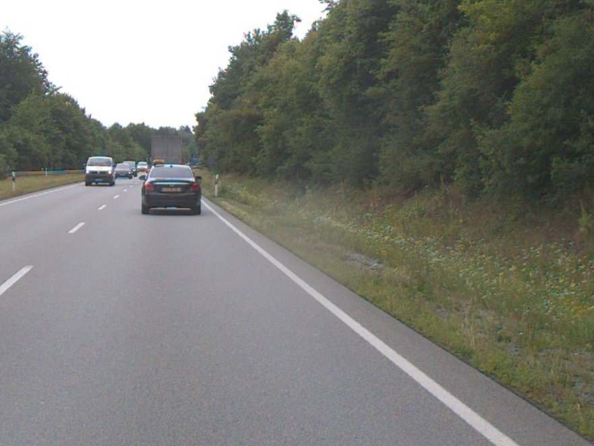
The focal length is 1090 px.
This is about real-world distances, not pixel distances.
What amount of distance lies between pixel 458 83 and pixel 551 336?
15.6 meters

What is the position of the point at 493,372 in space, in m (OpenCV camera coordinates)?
(1.45, 1.06, 8.41)

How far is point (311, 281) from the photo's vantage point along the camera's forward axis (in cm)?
1469

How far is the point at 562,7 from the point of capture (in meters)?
22.2

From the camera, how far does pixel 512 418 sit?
6.98m

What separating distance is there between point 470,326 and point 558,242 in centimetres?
838

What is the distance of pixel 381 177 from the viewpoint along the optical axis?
35.0 meters

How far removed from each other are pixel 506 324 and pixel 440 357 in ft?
5.43

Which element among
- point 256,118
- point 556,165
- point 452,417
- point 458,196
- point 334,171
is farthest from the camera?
point 256,118

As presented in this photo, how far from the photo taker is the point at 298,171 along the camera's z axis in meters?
48.6

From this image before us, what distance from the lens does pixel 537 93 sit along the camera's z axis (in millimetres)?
19850

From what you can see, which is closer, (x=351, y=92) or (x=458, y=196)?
(x=458, y=196)

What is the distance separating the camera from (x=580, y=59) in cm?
1914

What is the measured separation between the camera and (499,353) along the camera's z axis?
28.8ft

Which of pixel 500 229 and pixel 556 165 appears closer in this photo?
pixel 556 165

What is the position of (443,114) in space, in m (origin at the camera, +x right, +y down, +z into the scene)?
(3.37, -2.42, 25.69)

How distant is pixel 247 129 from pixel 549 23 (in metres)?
48.0

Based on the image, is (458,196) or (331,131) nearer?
(458,196)

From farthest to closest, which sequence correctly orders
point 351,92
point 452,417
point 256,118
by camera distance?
point 256,118
point 351,92
point 452,417

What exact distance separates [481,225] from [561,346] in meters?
13.1

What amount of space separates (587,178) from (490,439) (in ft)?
45.8

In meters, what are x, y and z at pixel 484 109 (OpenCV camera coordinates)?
(4.23, -2.47, 25.26)

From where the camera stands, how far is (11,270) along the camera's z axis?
1525 cm
